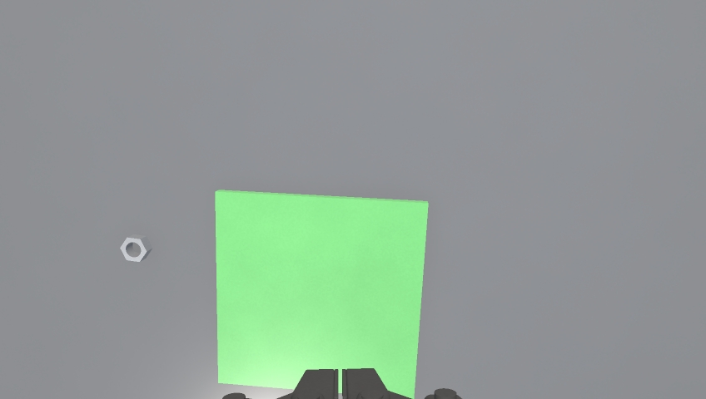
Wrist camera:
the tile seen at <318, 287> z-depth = 18.3 cm
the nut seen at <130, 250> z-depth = 18.8 cm
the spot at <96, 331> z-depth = 19.9 cm
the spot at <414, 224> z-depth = 17.5 cm
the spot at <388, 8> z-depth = 16.5 cm
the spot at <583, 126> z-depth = 16.8 cm
